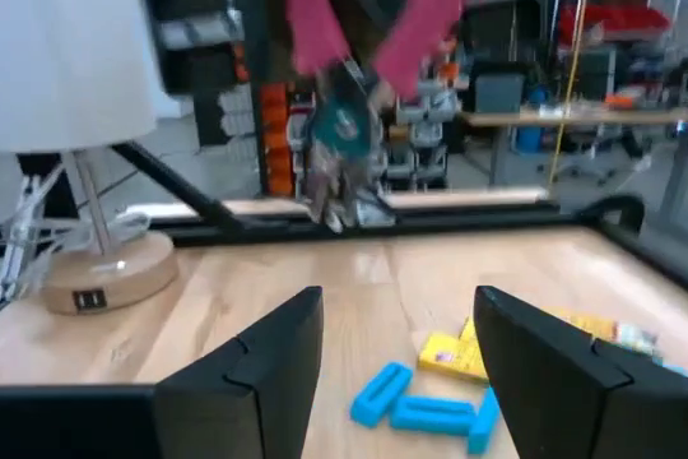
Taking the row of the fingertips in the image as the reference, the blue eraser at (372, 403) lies below it.
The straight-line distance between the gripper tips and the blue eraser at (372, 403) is 8.2 in.
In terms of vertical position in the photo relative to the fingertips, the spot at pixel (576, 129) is further up.
